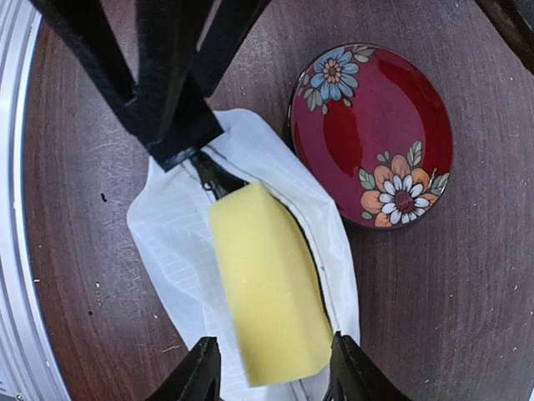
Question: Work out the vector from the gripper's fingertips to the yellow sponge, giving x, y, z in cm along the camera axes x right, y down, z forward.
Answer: [-0.4, -2.7, 2.6]

